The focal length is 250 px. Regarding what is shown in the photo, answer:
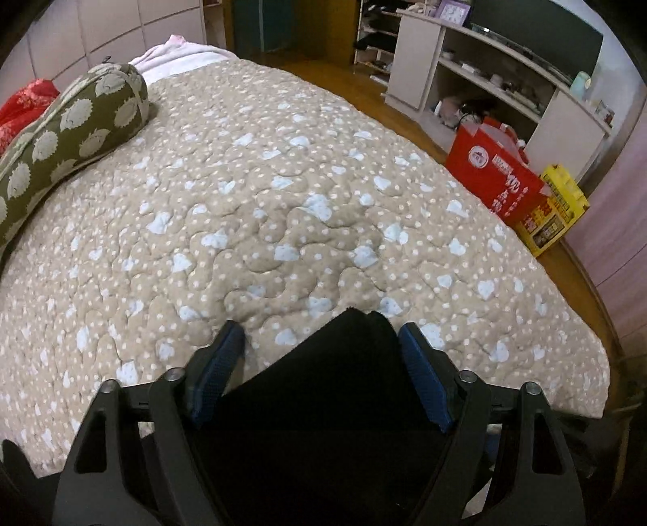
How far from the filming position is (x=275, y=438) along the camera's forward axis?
0.086m

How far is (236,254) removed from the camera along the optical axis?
0.125 meters

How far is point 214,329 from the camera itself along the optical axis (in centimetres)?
10.7

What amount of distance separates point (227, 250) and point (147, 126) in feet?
0.778

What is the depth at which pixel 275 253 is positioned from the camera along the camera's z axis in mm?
126

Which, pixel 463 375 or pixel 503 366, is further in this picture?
pixel 503 366

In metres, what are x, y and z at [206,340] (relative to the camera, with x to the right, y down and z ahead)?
(-0.054, 0.035, 0.104)

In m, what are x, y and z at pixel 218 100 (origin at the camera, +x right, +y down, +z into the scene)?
(-0.122, -0.195, 0.231)

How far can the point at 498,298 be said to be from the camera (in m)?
0.124

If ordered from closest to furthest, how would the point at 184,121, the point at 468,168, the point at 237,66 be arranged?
the point at 184,121, the point at 237,66, the point at 468,168

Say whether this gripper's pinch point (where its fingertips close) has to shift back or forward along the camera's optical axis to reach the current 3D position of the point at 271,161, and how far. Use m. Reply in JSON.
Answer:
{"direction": "forward", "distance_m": 0.026}

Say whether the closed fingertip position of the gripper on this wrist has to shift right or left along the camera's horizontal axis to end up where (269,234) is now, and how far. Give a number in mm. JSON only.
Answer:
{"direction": "left", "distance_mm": 27}

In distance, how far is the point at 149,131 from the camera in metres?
0.202

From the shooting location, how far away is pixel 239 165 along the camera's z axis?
0.157 meters

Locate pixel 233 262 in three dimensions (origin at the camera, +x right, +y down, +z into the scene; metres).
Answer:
(-0.045, -0.001, 0.122)

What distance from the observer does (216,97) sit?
0.771 ft

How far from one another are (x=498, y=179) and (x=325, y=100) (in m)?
0.705

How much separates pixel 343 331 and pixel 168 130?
0.258 metres

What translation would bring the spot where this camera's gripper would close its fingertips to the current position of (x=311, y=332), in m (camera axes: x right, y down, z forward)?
(-0.004, -0.004, -0.020)

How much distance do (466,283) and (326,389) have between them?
0.098 metres

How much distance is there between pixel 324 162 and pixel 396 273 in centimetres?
8.8

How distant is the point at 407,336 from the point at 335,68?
94.23 inches

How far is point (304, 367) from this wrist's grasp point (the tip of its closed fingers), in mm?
29

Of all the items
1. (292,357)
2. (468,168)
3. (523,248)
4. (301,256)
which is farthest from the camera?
(468,168)

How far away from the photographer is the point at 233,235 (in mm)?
130

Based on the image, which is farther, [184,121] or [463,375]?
[184,121]

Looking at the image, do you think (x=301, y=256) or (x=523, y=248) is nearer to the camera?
(x=301, y=256)
